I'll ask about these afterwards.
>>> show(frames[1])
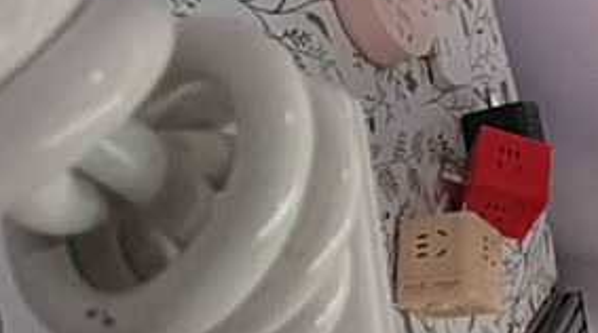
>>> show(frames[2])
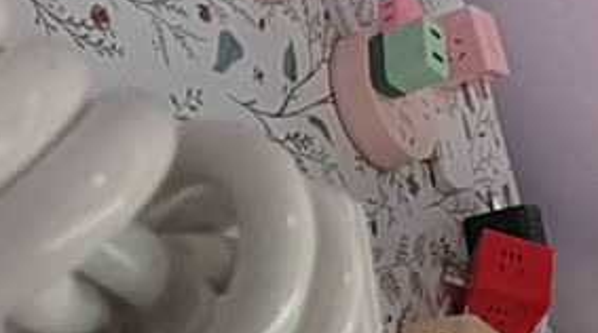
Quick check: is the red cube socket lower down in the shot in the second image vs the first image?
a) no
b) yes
b
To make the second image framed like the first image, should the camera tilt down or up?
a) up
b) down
b
